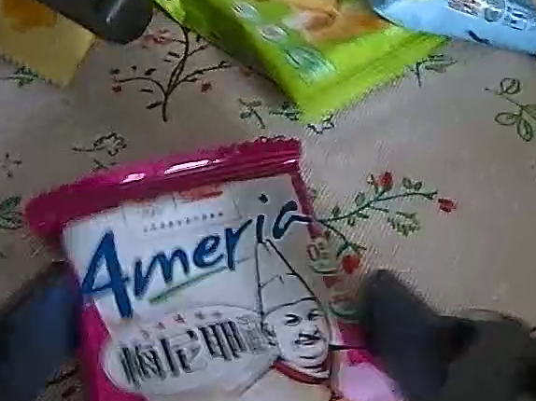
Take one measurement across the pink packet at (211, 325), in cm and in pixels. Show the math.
Physical span ≈ 5.2 cm
Edge pixels: (81, 366), (336, 287)
Apparent span = √((336 - 81)² + (366 - 287)²) = 267 px
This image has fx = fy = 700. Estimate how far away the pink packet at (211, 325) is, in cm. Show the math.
Distance from the camera = focal length · physical span / apparent span = 700 · 5.2 / 267 = 13.6 cm
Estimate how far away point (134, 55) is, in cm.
21.7
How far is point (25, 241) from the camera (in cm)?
17.1
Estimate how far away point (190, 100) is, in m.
0.20
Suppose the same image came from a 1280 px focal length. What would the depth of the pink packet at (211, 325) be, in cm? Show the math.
Distance from the camera = focal length · physical span / apparent span = 1280 · 5.2 / 267 = 24.9 cm
